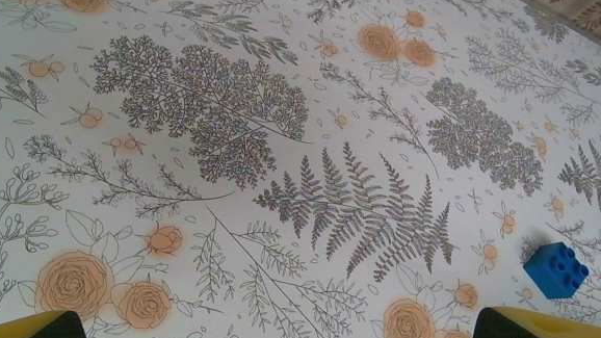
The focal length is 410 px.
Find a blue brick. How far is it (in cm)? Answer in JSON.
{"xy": [556, 271], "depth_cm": 30.5}
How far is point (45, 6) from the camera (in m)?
0.280
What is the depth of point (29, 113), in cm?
25.3
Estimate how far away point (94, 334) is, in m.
0.224
